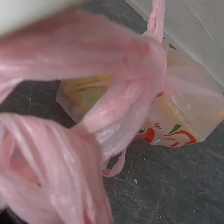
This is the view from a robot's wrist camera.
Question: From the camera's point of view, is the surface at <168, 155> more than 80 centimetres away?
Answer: No

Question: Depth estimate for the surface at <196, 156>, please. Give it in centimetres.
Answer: Roughly 51 centimetres

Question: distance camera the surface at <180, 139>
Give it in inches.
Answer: Roughly 15 inches

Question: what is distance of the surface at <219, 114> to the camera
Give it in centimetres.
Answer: Roughly 37 centimetres

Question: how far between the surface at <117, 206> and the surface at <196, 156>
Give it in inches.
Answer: Roughly 8 inches

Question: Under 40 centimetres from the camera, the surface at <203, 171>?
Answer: No

